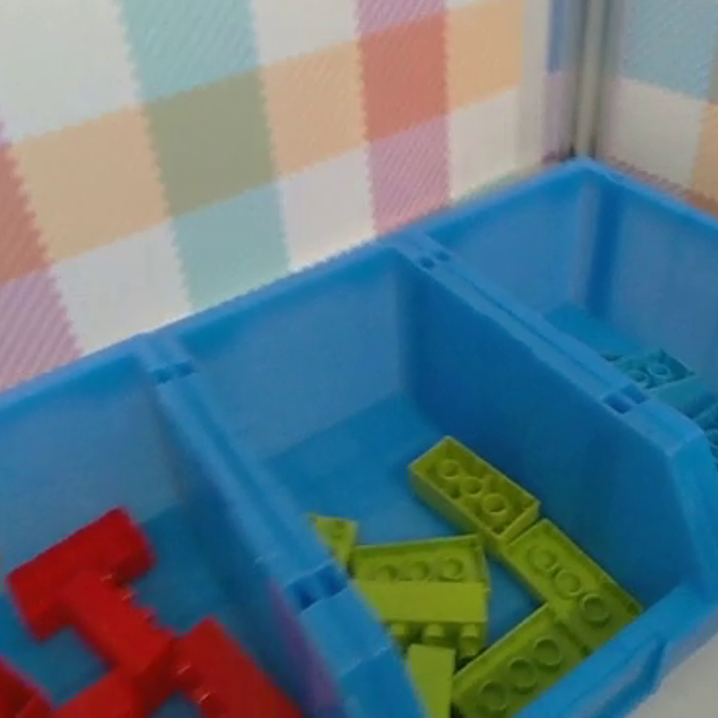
Viewed from the camera, which direction does the red lego at x=112, y=550 move if it trades places with the lime green lego at x=452, y=477: left or right? right
Which of the lime green lego at x=452, y=477 or the red lego at x=112, y=550 could be slid right, as the camera sees it, without getting any closer to the other? the lime green lego
Assuming grippers parked at each side edge of the image and the closer one picks things up, will the right gripper pick up the blue tray at x=479, y=326? yes
